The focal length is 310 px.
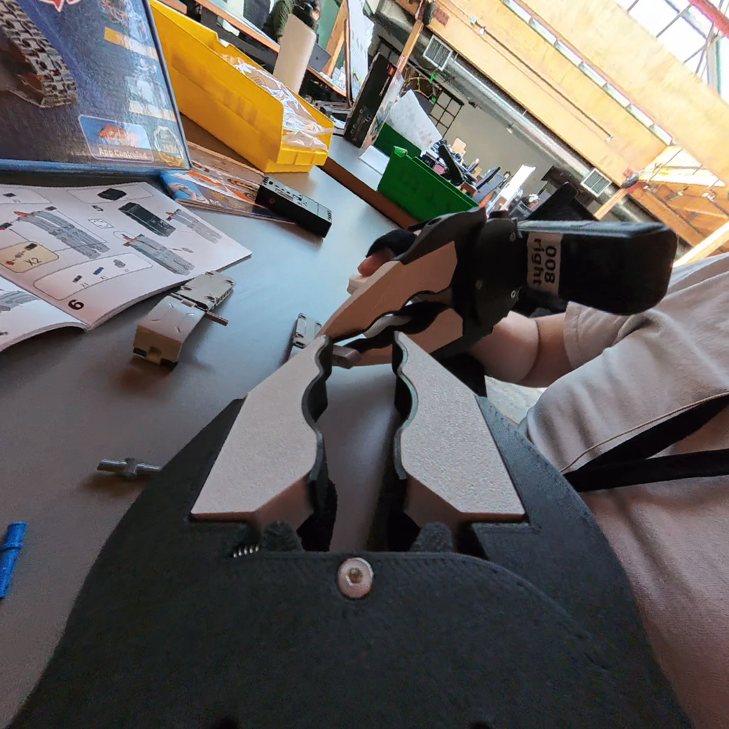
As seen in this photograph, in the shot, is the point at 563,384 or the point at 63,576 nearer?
the point at 63,576

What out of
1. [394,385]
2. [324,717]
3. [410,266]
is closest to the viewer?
[324,717]

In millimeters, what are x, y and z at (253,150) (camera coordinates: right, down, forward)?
(-181, -348, 497)

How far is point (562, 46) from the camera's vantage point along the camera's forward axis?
4997 millimetres

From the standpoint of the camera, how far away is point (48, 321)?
0.158m

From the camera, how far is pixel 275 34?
3.408m

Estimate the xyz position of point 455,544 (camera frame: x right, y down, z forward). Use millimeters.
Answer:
(20, 39, 67)

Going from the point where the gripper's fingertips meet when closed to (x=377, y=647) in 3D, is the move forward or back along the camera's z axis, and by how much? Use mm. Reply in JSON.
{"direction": "back", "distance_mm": 110}

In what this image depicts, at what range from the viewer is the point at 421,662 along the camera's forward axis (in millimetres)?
41

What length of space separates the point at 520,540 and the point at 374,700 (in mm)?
36

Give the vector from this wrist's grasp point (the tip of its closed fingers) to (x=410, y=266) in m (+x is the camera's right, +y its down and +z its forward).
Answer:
(0.027, -0.041, 0.021)

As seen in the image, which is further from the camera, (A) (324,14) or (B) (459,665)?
(A) (324,14)

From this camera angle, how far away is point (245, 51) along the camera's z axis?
7.240 ft

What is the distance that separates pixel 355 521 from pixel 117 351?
177mm

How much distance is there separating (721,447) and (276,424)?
0.279 m

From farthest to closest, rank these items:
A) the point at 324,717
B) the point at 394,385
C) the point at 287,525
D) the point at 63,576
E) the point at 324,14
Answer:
the point at 324,14
the point at 394,385
the point at 63,576
the point at 287,525
the point at 324,717

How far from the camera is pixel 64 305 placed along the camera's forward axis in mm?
180

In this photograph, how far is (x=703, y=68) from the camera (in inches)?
174.15

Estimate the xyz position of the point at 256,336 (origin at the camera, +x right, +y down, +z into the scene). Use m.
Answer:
(-0.089, -0.023, 0.252)

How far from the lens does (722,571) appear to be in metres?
0.163

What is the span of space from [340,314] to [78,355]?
0.484 ft

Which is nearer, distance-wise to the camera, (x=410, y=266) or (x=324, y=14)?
(x=410, y=266)

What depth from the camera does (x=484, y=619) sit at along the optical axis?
4.5 cm

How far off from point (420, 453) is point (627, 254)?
0.157 metres

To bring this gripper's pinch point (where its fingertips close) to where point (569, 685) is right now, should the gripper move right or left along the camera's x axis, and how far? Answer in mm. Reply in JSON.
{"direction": "right", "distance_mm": 27}

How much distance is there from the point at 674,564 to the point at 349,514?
7.51 inches

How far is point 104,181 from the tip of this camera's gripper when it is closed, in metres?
0.312
